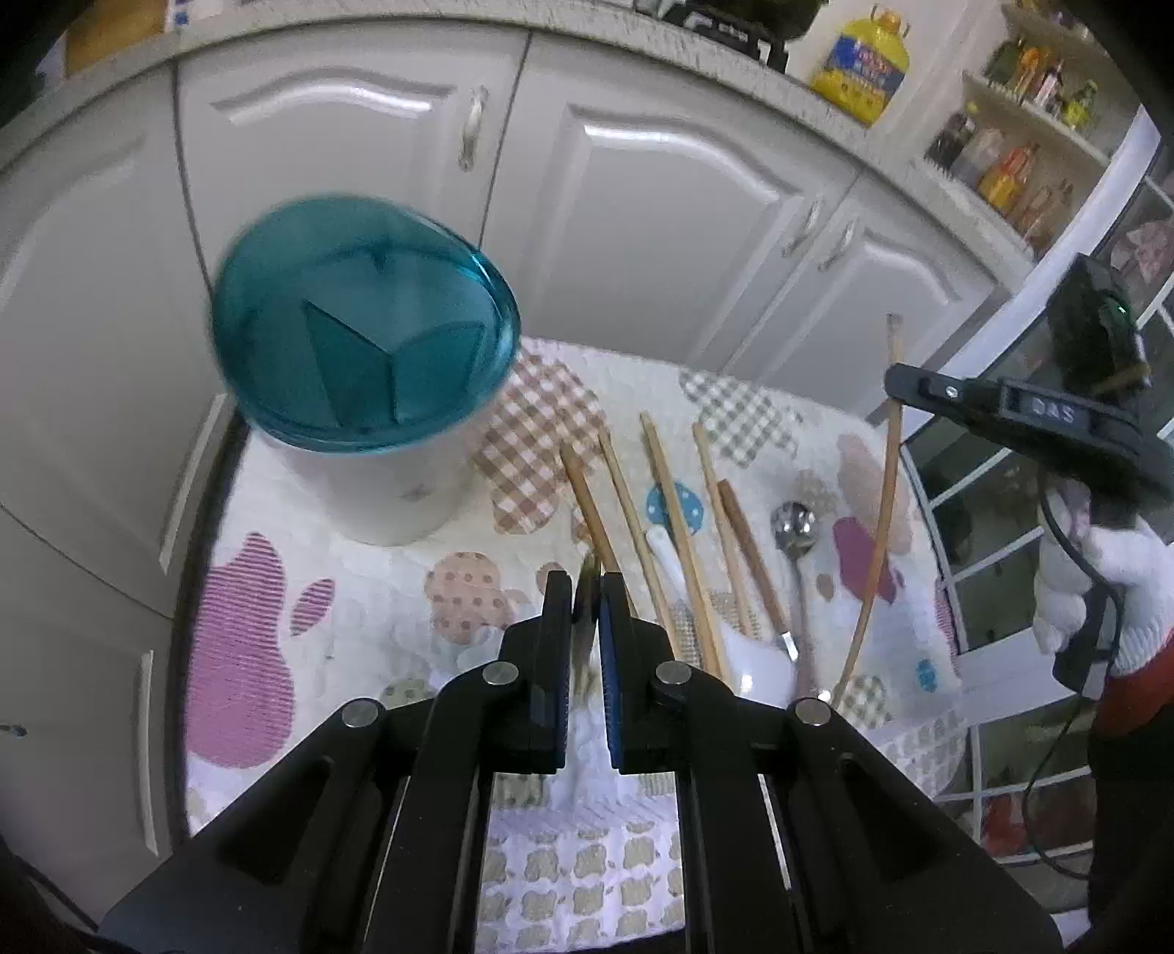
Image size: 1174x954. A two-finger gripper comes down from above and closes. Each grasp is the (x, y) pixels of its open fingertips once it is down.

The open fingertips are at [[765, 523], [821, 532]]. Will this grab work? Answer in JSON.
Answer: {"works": true}

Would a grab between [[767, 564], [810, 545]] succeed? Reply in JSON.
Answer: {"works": false, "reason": "slips"}

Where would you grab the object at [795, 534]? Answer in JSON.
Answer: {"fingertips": [[765, 528], [819, 527]]}

